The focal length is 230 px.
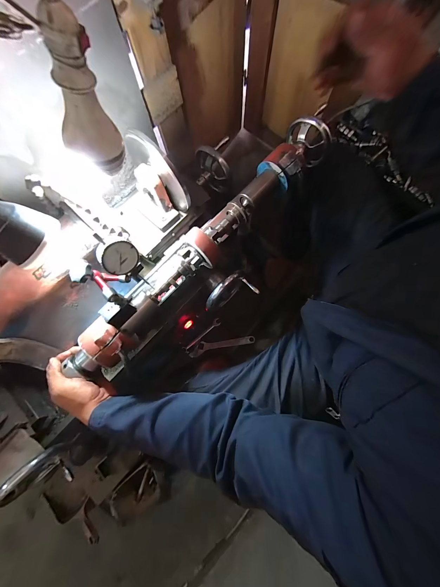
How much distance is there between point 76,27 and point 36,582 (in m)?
1.871

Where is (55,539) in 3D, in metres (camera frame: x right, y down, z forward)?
(-0.837, 1.255, 1.165)

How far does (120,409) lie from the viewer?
0.373m

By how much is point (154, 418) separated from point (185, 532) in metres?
1.095

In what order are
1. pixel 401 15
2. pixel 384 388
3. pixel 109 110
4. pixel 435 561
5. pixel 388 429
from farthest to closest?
pixel 109 110 → pixel 401 15 → pixel 384 388 → pixel 388 429 → pixel 435 561

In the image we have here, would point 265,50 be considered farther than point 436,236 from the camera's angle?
Yes

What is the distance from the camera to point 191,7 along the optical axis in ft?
2.517

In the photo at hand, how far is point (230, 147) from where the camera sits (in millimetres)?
1467

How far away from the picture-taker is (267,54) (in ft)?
3.561

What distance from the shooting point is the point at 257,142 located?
1500 millimetres

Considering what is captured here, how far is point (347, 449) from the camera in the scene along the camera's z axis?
0.682ft

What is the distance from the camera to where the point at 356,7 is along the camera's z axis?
0.857 ft

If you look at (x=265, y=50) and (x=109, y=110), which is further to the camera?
(x=265, y=50)

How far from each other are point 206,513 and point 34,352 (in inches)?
43.67

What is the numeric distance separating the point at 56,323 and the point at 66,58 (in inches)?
18.69

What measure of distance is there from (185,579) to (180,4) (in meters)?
2.063

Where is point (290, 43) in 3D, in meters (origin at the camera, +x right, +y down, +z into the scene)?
(0.329, -1.160, 1.061)

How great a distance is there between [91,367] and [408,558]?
0.427m

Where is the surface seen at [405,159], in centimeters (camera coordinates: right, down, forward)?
(67.2, -48.6, 82.8)

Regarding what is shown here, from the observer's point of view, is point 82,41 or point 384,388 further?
point 82,41

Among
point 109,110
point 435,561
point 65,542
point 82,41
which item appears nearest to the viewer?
point 435,561

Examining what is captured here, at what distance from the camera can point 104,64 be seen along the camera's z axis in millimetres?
516

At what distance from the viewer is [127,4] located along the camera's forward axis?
19.50 inches
